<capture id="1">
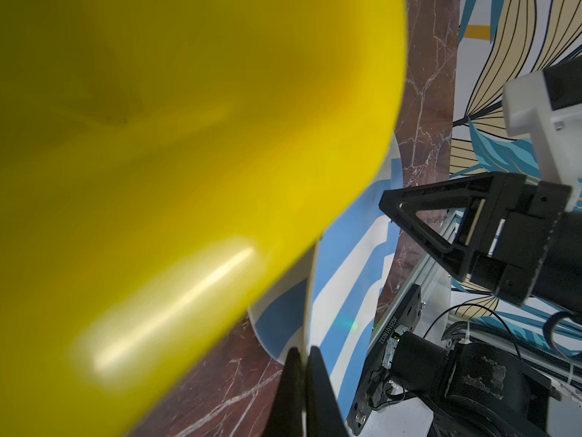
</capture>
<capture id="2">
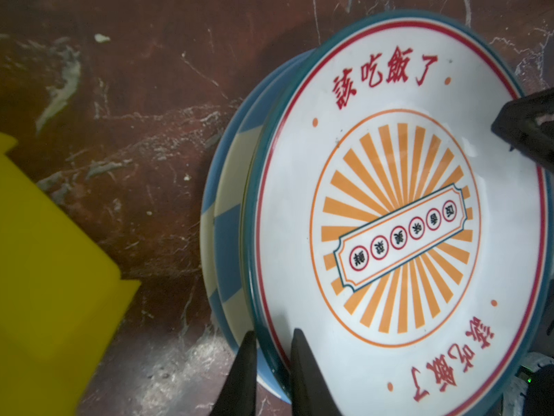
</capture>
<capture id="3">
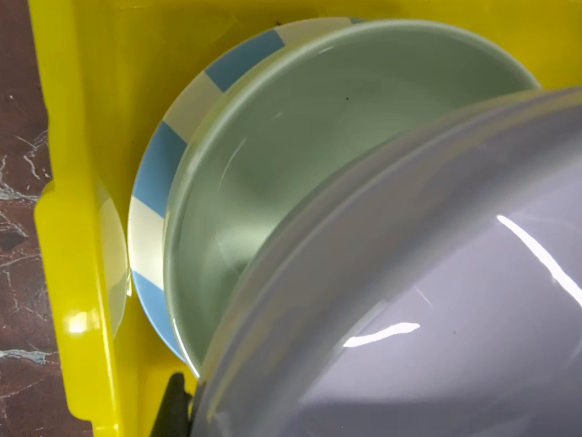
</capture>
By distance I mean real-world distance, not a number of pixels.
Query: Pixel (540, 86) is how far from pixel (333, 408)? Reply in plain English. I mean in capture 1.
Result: approx 8.6 in
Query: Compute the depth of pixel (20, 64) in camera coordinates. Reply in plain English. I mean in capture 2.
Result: Around 3.7 in.
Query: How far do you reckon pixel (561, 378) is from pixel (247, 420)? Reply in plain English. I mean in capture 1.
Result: The distance is about 25.5 in.
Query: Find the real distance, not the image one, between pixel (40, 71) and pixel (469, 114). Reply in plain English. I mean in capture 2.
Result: Approximately 8.8 in.
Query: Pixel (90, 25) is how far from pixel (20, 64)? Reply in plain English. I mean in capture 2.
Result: Just about 1.2 in.
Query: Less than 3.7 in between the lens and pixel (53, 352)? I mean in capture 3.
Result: No
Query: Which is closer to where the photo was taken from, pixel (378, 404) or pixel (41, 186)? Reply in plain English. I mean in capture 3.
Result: Pixel (378, 404), it seems.
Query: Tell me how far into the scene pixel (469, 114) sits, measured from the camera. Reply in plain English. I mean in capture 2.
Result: 5.7 in.
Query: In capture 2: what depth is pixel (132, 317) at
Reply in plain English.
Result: The camera is 4.3 in from pixel (132, 317).
